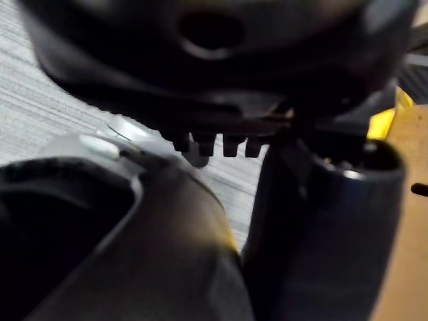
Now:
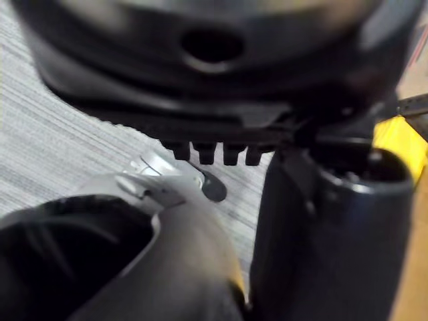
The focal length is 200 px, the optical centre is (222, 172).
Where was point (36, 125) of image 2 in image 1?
out of view
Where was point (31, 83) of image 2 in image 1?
out of view
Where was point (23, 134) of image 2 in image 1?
out of view
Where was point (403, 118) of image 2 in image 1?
hidden
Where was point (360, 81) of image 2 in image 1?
on the gripper
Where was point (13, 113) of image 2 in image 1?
out of view
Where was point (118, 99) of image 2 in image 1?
on the gripper
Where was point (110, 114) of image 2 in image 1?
on the gripper
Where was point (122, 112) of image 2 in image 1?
on the gripper
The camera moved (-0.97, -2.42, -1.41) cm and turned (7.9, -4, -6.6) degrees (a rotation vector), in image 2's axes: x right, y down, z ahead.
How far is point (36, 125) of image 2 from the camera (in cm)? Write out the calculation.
In image 1: out of view, so can't triangulate
Depth: about 50.3 cm
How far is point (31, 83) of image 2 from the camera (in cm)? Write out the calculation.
In image 1: out of view, so can't triangulate
Depth: about 48.9 cm
